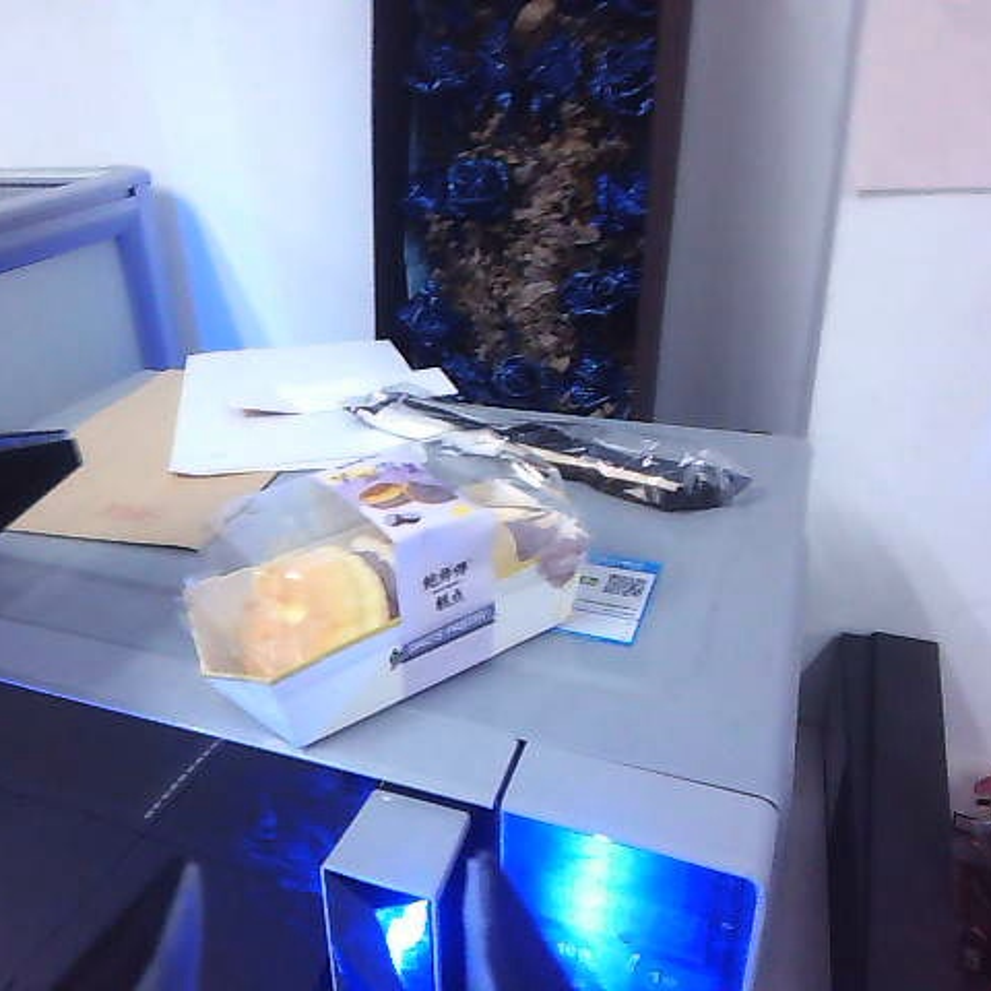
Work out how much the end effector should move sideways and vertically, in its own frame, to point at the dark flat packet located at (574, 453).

It's 3.2 inches to the right and 6.1 inches down.

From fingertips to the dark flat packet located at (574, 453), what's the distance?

That's about 16.0 inches.

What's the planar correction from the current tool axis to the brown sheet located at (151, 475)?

The alignment correction needed for the brown sheet located at (151, 475) in the tool frame is 5.6 inches to the left and 6.8 inches down.

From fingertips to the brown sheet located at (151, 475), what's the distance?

That's about 17.0 inches.

